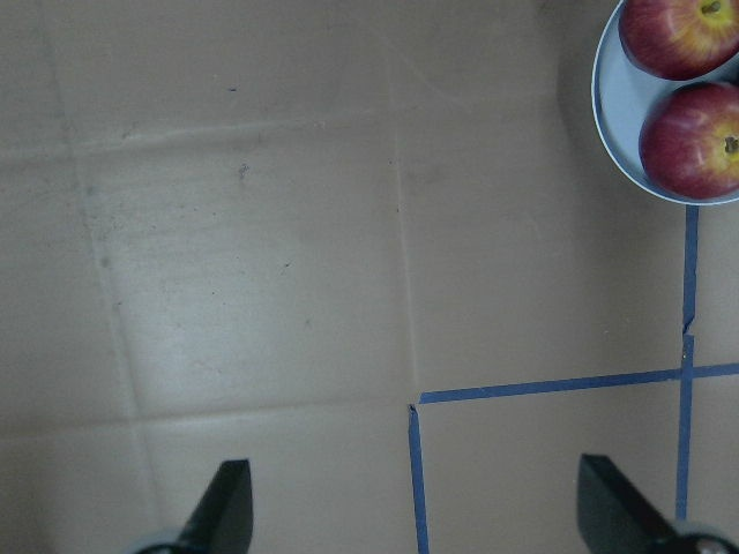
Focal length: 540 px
Q: Give the two-axis move, ignoring depth, that centers the gripper on the apple at pixel (688,139).
A: Right: 193 mm, up: 129 mm
Q: Still short of the apple at pixel (688,139) after the jaws advance 400 mm straight ahead?
A: No
